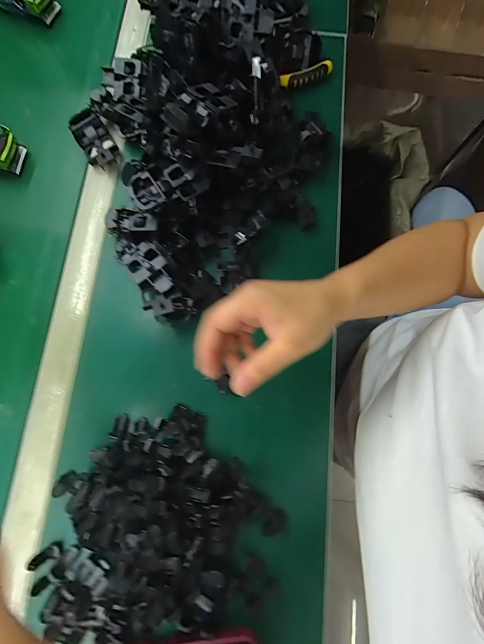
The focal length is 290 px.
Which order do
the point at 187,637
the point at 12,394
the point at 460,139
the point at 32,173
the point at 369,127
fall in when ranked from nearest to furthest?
the point at 187,637 < the point at 12,394 < the point at 32,173 < the point at 369,127 < the point at 460,139

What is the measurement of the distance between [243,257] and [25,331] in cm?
28.2

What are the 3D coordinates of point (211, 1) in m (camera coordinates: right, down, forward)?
(-0.038, -0.396, 0.363)

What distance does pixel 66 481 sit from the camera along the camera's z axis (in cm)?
31.0

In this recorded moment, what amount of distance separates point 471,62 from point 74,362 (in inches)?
37.42

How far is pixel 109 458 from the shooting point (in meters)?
0.307

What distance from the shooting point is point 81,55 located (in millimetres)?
436

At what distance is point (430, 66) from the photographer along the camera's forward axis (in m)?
0.638

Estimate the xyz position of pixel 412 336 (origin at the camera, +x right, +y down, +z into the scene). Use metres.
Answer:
(0.242, 0.021, 0.419)

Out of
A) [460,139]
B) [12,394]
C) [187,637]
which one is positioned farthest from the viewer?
[460,139]

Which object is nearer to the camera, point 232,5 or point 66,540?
point 66,540

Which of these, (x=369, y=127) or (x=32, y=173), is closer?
(x=32, y=173)

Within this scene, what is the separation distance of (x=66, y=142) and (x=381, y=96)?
0.749 metres

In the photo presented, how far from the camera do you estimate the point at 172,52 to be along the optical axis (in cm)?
35.5

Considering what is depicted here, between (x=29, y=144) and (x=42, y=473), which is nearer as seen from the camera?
(x=42, y=473)

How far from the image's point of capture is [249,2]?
349mm

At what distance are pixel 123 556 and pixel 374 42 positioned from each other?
97.7 cm

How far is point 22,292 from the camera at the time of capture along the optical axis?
1.243 feet

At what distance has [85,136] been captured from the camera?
1.289 ft

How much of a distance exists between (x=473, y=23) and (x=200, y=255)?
0.862 metres

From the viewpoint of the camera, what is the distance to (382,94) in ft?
2.387

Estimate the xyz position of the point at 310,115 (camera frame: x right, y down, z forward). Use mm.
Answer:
(92, -277, 394)

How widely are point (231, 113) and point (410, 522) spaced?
41.6 centimetres
